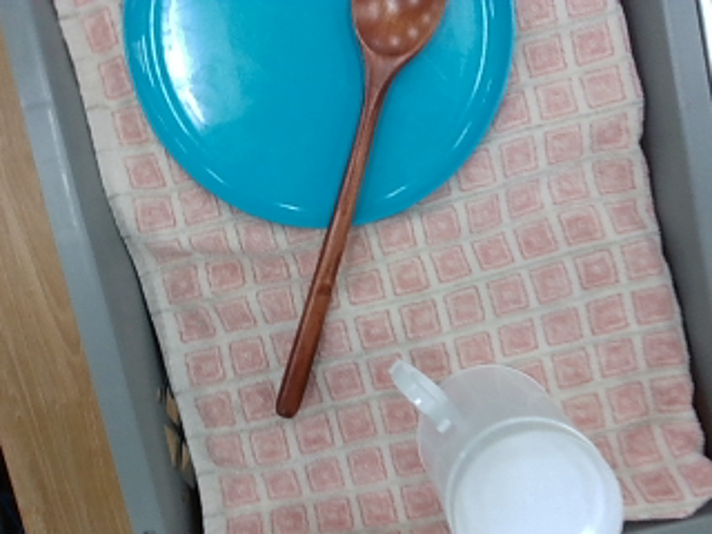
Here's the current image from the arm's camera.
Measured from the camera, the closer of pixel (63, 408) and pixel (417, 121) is pixel (417, 121).
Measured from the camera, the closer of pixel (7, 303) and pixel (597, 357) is pixel (597, 357).
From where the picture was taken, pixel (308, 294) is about 323 mm away.
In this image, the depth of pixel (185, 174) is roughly 327 mm.
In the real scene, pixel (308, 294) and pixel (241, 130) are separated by 84 mm, point to point.
